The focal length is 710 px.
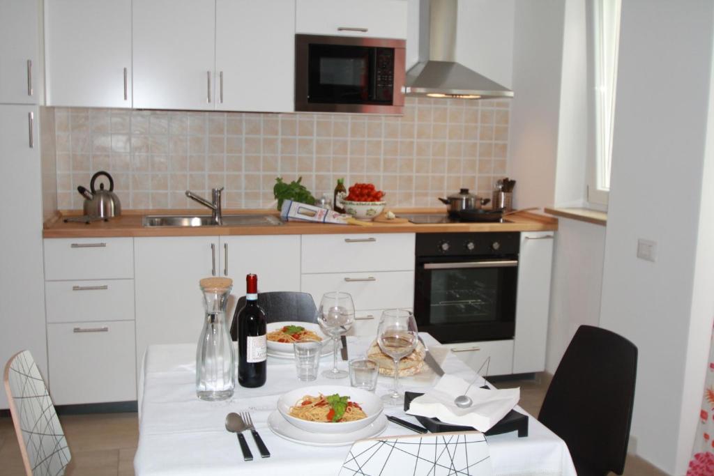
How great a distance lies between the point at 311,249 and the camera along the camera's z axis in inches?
140

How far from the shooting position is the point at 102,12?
3.38m

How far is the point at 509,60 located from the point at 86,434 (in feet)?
10.2

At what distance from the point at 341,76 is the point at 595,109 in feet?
4.50

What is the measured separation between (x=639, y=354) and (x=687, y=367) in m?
0.28

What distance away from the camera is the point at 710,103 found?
259 cm

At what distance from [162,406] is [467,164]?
119 inches

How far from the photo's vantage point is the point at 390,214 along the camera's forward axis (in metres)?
3.84

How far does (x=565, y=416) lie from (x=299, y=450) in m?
0.93

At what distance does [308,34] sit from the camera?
11.9ft

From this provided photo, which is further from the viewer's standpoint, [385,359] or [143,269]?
[143,269]

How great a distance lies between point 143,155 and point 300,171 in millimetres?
873

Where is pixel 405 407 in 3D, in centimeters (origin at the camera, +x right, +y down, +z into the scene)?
(11, 39, 165)

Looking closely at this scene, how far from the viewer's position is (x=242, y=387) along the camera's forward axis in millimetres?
1822

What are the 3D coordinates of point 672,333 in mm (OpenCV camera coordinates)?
(1241, 376, 2793)

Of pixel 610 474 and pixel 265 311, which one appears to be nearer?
pixel 265 311

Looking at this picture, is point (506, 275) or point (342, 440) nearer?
point (342, 440)

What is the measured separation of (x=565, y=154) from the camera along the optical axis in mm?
3896

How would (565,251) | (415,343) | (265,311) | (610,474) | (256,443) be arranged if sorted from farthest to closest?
(565,251) > (610,474) > (265,311) > (415,343) > (256,443)

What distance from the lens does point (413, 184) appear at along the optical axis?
4.29m

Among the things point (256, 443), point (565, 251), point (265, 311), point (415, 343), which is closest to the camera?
point (256, 443)

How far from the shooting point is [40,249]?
3.25 meters

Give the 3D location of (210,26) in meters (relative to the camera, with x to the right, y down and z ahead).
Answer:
(-0.73, -1.05, 3.51)
